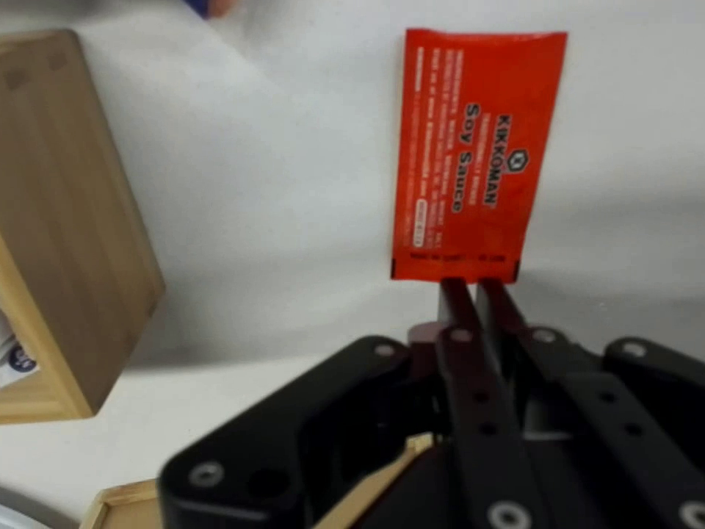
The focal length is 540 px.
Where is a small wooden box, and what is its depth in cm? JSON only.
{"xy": [2, 123], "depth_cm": 11.8}
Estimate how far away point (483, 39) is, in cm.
14.9
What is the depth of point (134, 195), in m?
0.18
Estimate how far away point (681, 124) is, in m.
0.16
